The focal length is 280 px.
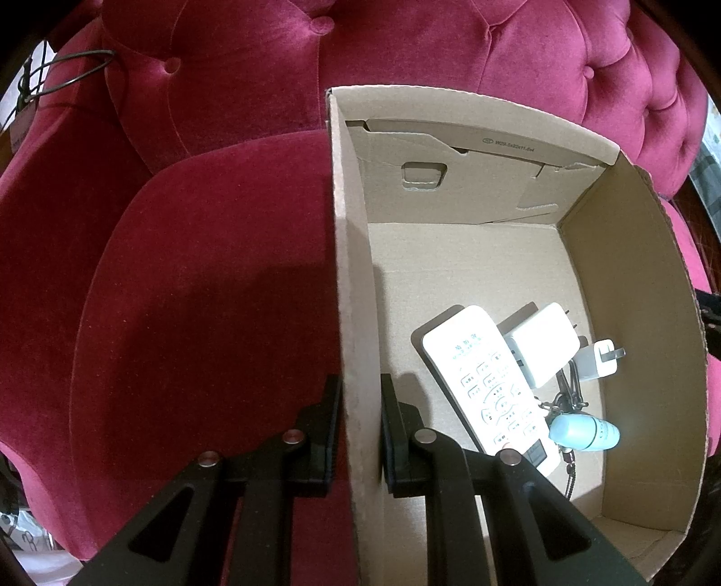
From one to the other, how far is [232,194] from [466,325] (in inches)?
9.51

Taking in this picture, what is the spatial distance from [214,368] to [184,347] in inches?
1.30

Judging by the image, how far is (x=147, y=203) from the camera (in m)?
0.249

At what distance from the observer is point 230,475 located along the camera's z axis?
0.063 metres

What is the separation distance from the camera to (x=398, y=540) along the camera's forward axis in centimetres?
13.5

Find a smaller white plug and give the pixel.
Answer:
(597, 359)

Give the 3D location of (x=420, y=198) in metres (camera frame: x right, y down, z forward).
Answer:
(0.046, -0.081, 0.185)

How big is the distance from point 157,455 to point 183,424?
0.039 metres

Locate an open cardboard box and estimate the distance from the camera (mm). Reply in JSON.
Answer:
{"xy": [356, 316], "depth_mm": 75}

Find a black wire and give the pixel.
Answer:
(68, 77)

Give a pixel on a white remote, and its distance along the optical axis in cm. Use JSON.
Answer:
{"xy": [487, 383], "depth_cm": 14.6}

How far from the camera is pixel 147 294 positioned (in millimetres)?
199

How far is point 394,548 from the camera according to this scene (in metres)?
0.133

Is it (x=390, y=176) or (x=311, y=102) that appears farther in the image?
(x=311, y=102)

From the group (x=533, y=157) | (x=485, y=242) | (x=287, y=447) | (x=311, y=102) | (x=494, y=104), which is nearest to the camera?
(x=287, y=447)

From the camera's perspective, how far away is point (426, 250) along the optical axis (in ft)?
0.662

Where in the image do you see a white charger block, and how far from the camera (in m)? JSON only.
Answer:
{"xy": [543, 347], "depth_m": 0.149}

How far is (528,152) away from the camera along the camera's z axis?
0.440ft

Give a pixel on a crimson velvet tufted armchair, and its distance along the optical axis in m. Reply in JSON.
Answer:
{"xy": [203, 293], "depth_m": 0.197}

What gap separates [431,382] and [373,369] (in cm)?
9.2

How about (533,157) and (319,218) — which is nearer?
(533,157)

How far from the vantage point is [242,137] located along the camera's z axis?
279 mm

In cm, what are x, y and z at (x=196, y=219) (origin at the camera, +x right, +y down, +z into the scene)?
(-15.7, -9.0, 23.0)
